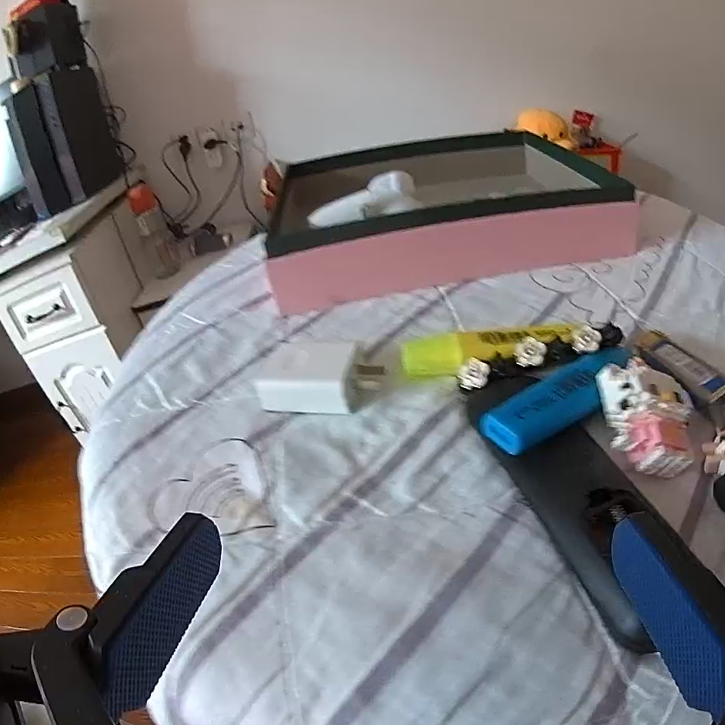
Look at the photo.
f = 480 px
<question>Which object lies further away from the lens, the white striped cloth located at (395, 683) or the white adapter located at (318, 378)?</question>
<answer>white adapter</answer>
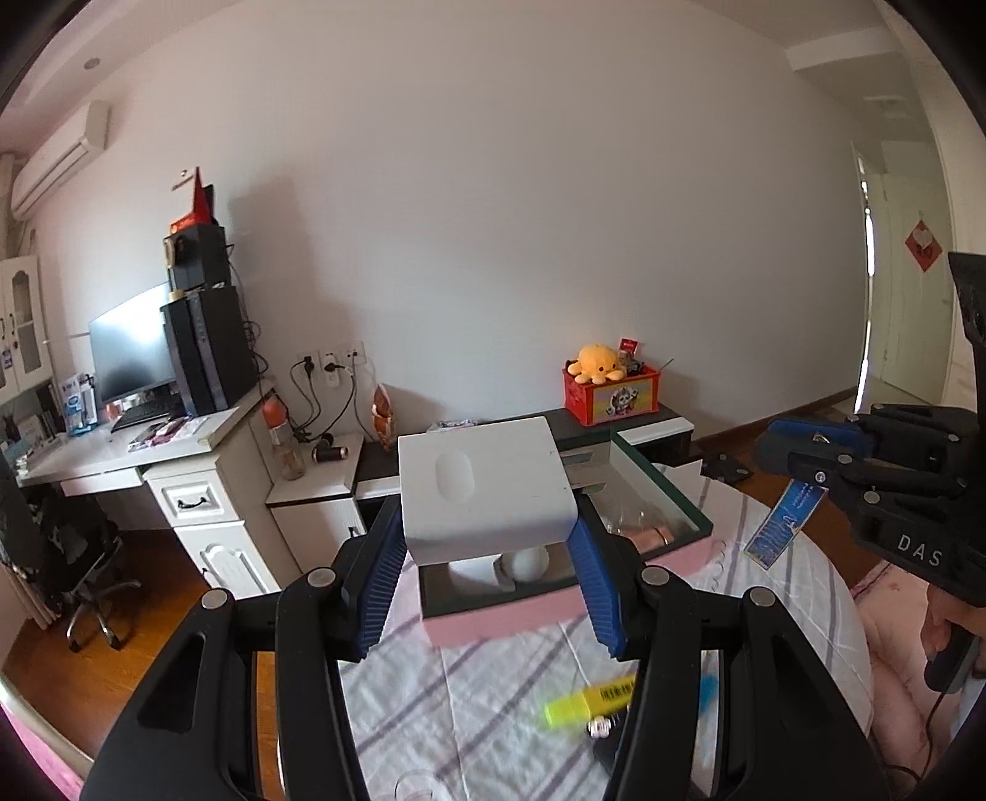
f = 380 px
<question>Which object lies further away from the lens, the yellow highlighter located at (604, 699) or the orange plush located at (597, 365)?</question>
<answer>orange plush</answer>
